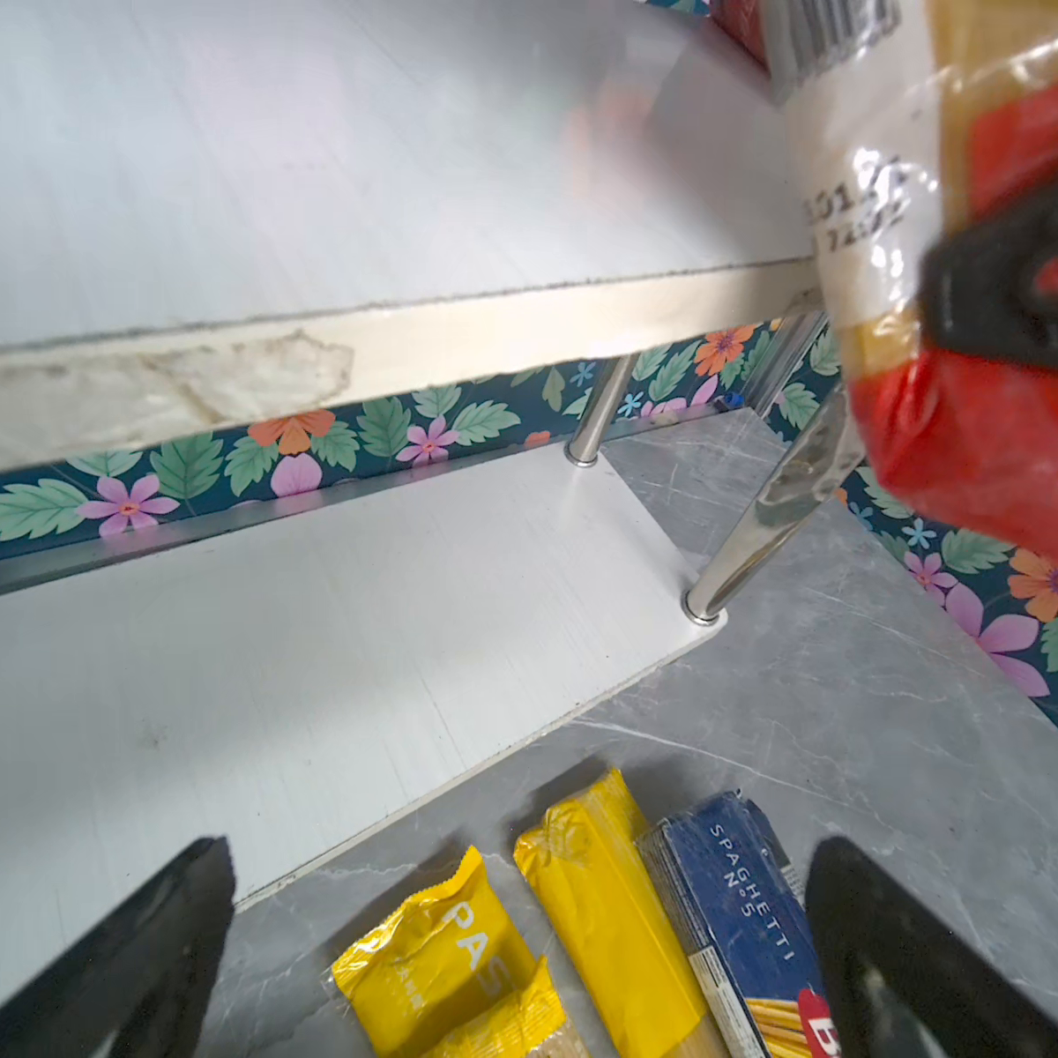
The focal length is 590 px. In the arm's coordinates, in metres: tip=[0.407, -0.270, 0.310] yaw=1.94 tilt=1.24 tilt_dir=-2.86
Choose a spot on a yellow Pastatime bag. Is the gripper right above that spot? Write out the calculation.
Yellow Pastatime bag: pixel (427, 972)
Going straight down, the gripper lands at: (395, 1044)
Gap right in the image ≈ 0.015 m
Gap up in the image ≈ 0.032 m
Image right, in the arm's axes = (cos(yaw), sin(yaw)) = (cos(1.94), sin(1.94)) = (-0.361, 0.933)
Image up, in the arm's axes = (-sin(yaw), cos(yaw)) = (-0.933, -0.361)
Move = gap right · image right + gap up · image up = 0.015 · (-0.361, 0.933) + 0.032 · (-0.933, -0.361) = (-0.035, 0.002) m
Target = tip + move = (0.407, -0.270) + (-0.035, 0.002) = (0.372, -0.268) m
Distance to move = √((-0.035)² + 0.002²) = 0.035 m
Lined up (within 0.02 m)? 0.035 ≥ 0.02, so no
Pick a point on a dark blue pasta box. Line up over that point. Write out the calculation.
Dark blue pasta box: pixel (714, 857)
Going straight down, the gripper lands at: (395, 1044)
Gap right in the image ≈ 0.171 m
Gap up in the image ≈ 0.080 m
Image right, in the arm's axes = (cos(yaw), sin(yaw)) = (cos(1.94), sin(1.94)) = (-0.361, 0.933)
Image up, in the arm's axes = (-sin(yaw), cos(yaw)) = (-0.933, -0.361)
Move = gap right · image right + gap up · image up = 0.171 · (-0.361, 0.933) + 0.080 · (-0.933, -0.361) = (-0.136, 0.131) m
Target = tip + move = (0.407, -0.270) + (-0.136, 0.131) = (0.271, -0.139) m
Distance to move = √((-0.136)² + 0.131²) = 0.189 m
Already lined up (within 0.02 m)? 0.189 ≥ 0.02, so no
